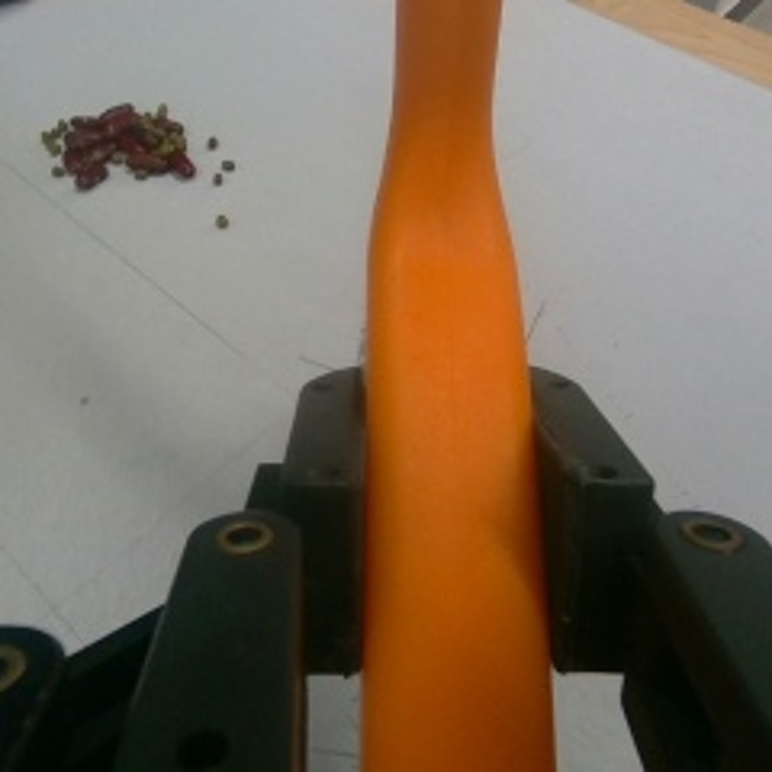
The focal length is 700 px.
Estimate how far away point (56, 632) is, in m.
0.182
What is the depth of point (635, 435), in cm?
22.8
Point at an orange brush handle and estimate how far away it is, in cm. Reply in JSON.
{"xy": [455, 622], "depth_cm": 7.8}
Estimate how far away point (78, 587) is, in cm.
19.0
